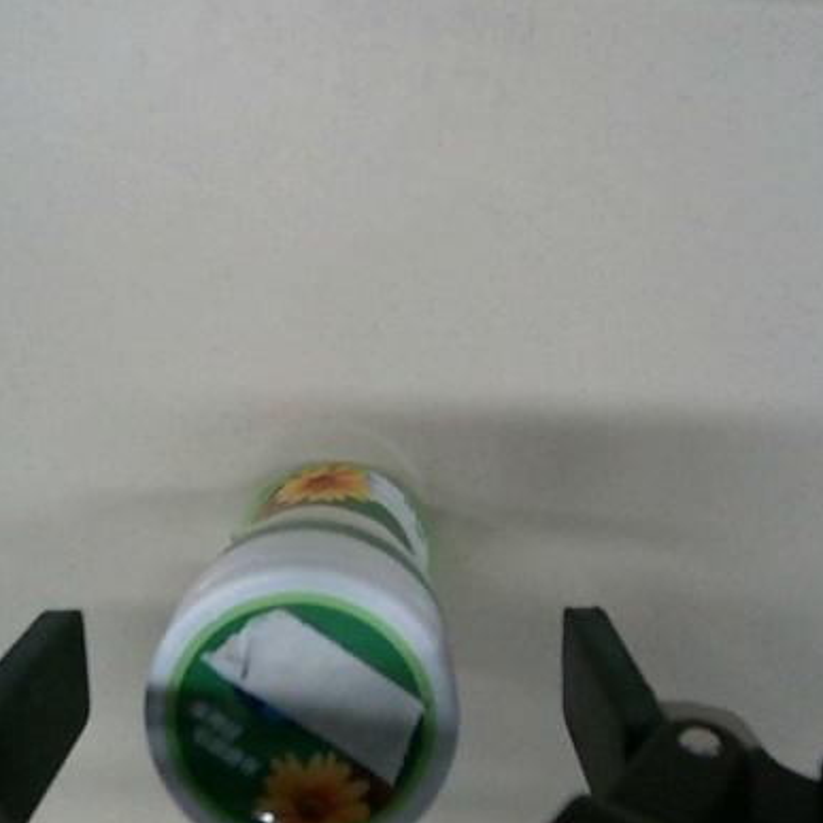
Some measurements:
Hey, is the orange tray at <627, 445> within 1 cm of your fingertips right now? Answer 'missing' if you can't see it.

missing

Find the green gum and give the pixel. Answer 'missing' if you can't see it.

<311, 687>

